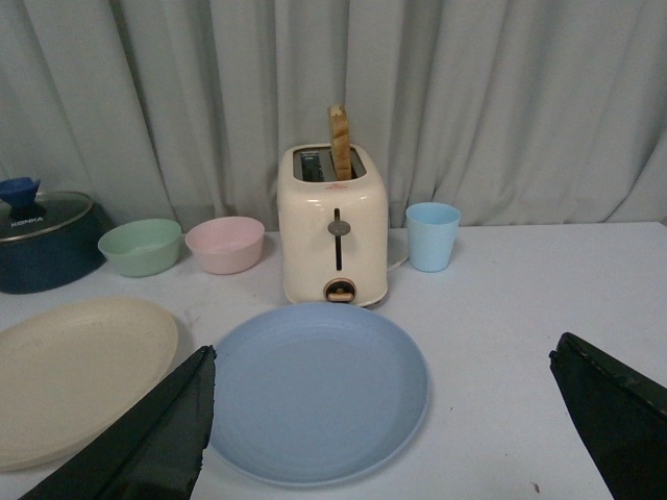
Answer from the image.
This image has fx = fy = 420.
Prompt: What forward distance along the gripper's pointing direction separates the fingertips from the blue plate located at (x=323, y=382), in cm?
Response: 22.8 centimetres or so.

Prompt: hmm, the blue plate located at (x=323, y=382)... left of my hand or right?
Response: That's left.

